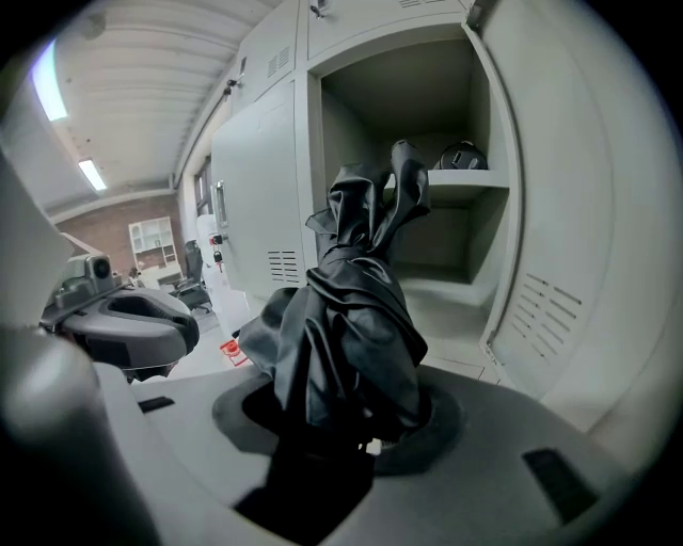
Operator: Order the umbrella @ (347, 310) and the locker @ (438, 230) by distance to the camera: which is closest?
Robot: the umbrella
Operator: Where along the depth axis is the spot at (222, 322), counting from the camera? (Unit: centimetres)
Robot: ~136.7 cm
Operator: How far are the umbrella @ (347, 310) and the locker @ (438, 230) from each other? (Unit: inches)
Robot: ~20.4 in
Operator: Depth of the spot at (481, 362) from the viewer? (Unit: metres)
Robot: ~0.150 m
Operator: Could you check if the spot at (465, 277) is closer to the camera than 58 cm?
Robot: yes
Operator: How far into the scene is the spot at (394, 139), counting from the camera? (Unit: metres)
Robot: ~0.437 m
